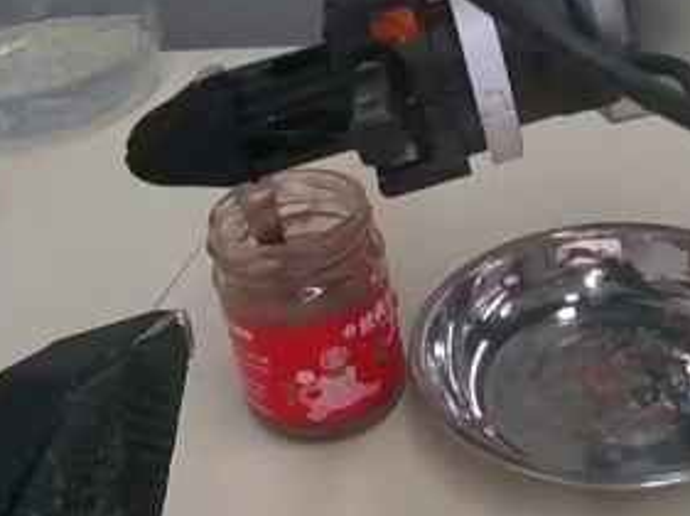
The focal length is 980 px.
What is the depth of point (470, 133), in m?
0.275
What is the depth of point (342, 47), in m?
0.262
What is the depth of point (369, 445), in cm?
32.8
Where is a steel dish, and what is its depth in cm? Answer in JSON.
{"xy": [622, 355], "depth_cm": 34.2}
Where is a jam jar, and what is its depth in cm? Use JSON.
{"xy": [310, 303], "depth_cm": 30.3}
